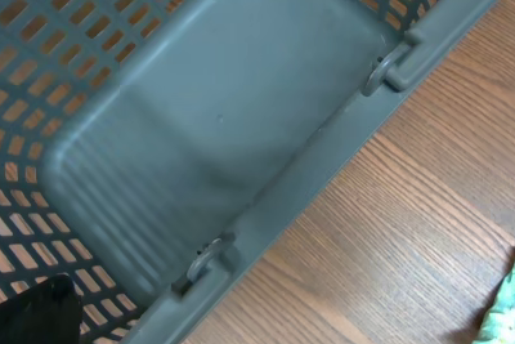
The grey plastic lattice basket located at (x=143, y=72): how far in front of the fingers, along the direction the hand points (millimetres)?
About 370 mm.

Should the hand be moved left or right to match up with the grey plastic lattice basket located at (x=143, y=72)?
Left.

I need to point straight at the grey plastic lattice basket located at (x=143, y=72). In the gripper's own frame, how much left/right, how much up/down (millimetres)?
154 mm to the left / 48 mm down.

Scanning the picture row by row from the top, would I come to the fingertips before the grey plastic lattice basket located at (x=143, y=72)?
No.

